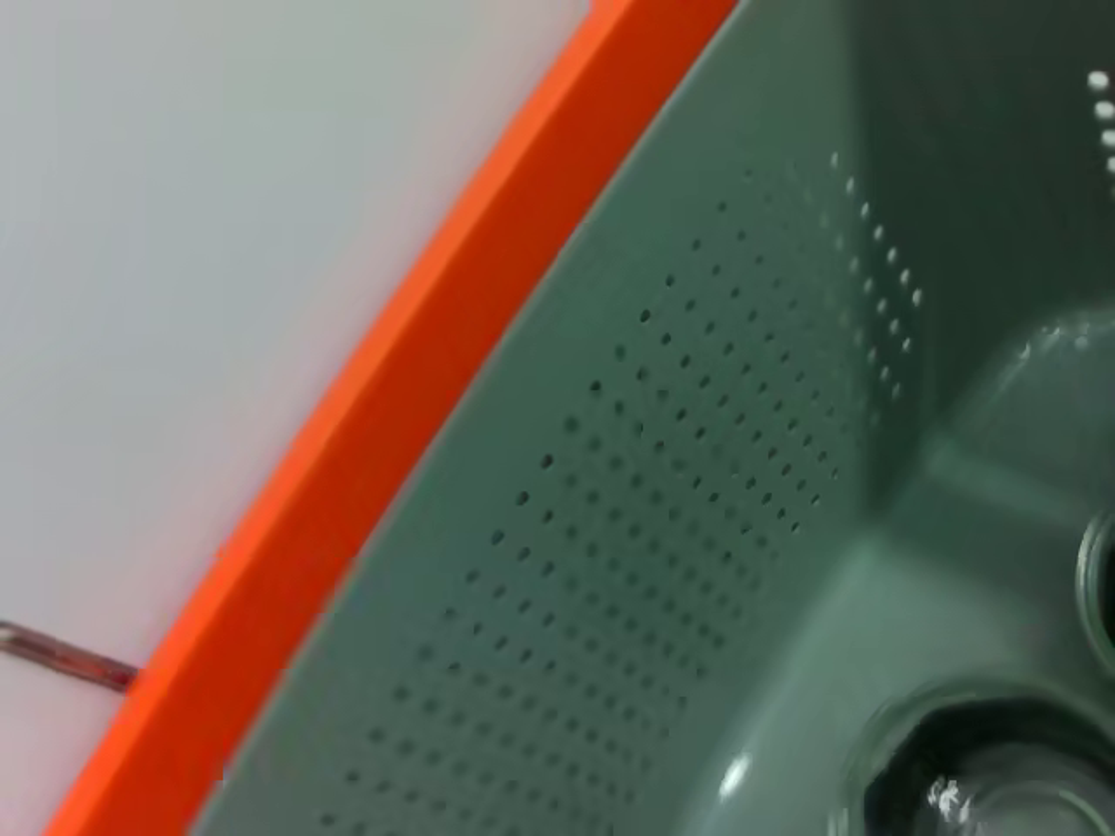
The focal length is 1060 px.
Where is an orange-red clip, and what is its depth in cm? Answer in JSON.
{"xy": [403, 403], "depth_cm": 20.9}
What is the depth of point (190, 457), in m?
0.196
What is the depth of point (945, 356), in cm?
32.1
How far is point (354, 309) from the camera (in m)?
0.208
